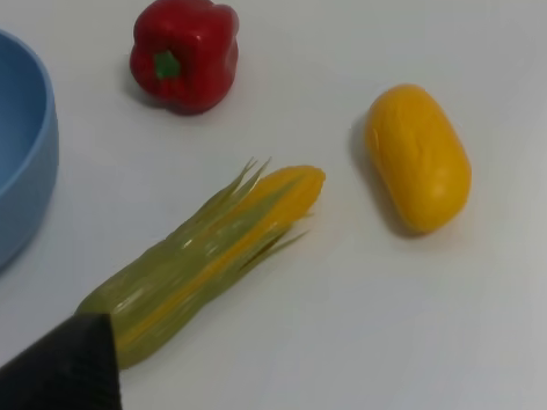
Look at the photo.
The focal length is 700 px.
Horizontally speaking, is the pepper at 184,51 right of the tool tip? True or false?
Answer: false
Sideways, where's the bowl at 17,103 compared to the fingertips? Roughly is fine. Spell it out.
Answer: left twenty-two centimetres
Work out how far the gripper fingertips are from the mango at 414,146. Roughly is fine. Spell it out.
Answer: thirty-five centimetres
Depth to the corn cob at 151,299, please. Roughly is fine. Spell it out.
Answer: forty centimetres
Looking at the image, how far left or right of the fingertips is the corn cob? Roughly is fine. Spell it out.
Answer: left eleven centimetres
